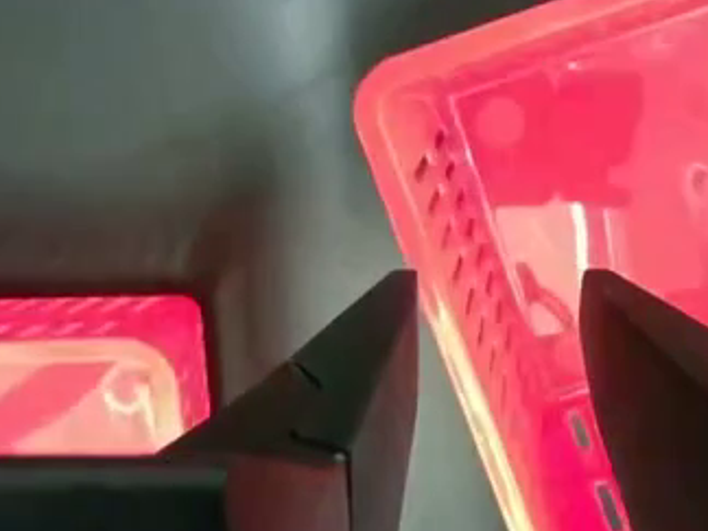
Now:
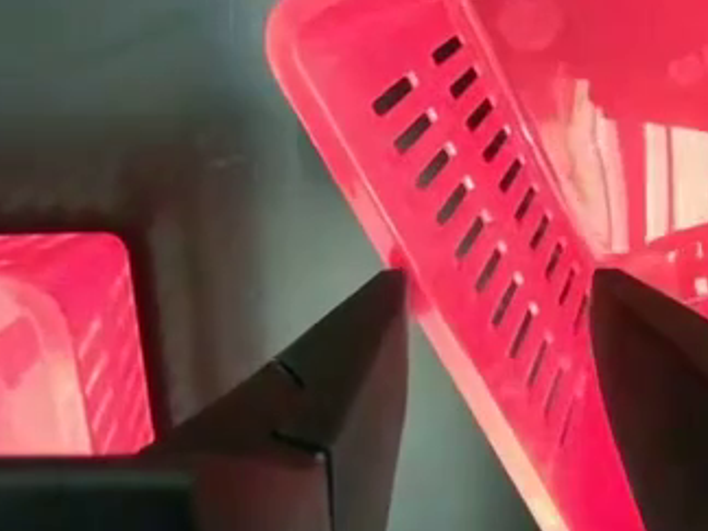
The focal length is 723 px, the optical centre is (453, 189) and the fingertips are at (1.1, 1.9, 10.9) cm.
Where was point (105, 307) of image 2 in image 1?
[187, 362]
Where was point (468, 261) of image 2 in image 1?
[470, 320]
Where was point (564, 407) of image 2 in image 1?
[546, 430]
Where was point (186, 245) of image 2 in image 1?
[245, 308]
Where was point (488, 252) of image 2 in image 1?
[478, 318]
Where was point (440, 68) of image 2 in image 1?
[439, 153]
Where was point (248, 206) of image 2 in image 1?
[297, 273]
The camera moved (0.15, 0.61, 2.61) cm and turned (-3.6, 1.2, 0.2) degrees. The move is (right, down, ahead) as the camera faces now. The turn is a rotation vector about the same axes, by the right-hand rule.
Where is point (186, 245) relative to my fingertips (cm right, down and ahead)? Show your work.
In image 1: (245, 308)
Lens distortion: small
Corrected for the turn = (245, 308) rotated by (3.6, -1.2, -0.2) degrees = (231, 263)
Parallax in x = 231 - 186 = 45 px
Pixels from centre = 231 - 453 = -222 px
Depth = (focal length * move right - pixels from centre * move ahead) / parallax = (723 * 0.15 - (-222) * 2.61) / 45 = (108.45 - (-579.42)) / 45 = 687.87 / 45 = 15.3 cm
Right of the camera = (x - centre x) * depth / focal length = (186 - 453) * 15.3 / 723 = -5.7 cm
Down from the camera = (y - centre y) * depth / focal length = (245 - 189) * 15.3 / 723 = 1.2 cm
Offset = (right, down, depth) - fingertips = (-5.7, 1.2, 15.3) - (1.1, 1.9, 10.9) = (-6.8, -0.7, 4.4) cm
Between the fingers? no
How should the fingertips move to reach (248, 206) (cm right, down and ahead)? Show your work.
In image 1: (297, 273)
Lens distortion: small
Corrected for the turn = (297, 273) rotated by (3.6, -1.2, -0.2) degrees = (282, 228)
Parallax in x = 282 - 248 = 34 px
Pixels from centre = 282 - 453 = -171 px
Depth = (focal length * move right - pixels from centre * move ahead) / parallax = (723 * 0.15 - (-171) * 2.61) / 34 = (108.45 - (-446.31)) / 34 = 554.76 / 34 = 16.3 cm
Right of the camera = (x - centre x) * depth / focal length = (248 - 453) * 16.3 / 723 = -4.6 cm
Down from the camera = (y - centre y) * depth / focal length = (206 - 189) * 16.3 / 723 = 0.4 cm
Offset = (right, down, depth) - fingertips = (-4.6, 0.4, 16.3) - (1.1, 1.9, 10.9) = (-5.7, -1.5, 5.4) cm
Between the fingers? no
